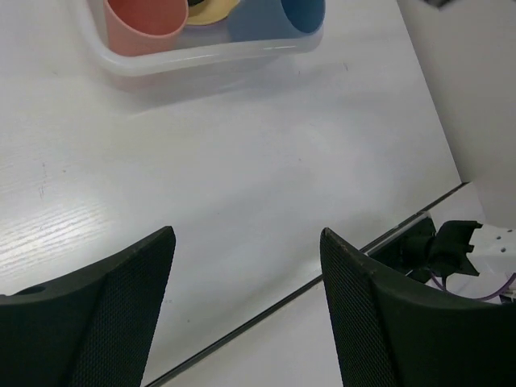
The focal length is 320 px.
Going 400 mm along the direction the fingers point: short of the plastic bin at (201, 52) still?
=> No
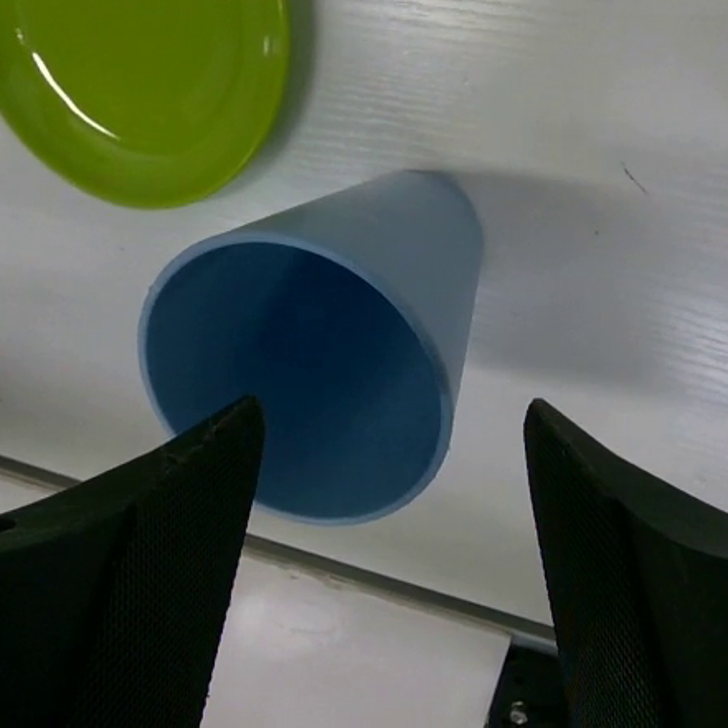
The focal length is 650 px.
Going 180 mm along the direction the fingers point: short of the blue cup still?
=> No
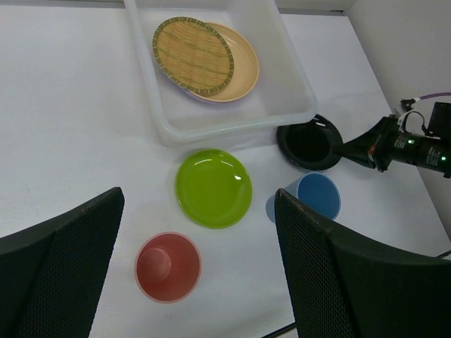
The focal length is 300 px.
Going 100 mm along the direction the fingers point: short of the lime green plate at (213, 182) still?
=> Yes
